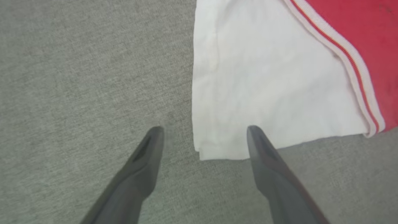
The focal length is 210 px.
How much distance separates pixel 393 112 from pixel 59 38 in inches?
9.69

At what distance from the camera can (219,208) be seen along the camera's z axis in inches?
5.34

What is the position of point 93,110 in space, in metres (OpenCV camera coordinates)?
(-0.069, -0.001, 0.141)

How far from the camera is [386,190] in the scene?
0.464ft

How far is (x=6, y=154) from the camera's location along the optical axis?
13.6 centimetres

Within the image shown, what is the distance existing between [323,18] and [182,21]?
0.106 meters

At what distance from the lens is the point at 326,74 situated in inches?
5.83

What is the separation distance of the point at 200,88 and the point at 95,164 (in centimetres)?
8.4

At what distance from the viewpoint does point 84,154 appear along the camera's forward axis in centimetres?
13.7

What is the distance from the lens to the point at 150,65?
147 millimetres

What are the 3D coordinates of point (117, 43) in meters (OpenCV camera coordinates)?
(-0.057, -0.048, 0.150)

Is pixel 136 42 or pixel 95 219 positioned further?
pixel 136 42

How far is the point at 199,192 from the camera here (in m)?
0.136

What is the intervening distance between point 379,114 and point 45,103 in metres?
0.234

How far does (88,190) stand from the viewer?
13.4 centimetres
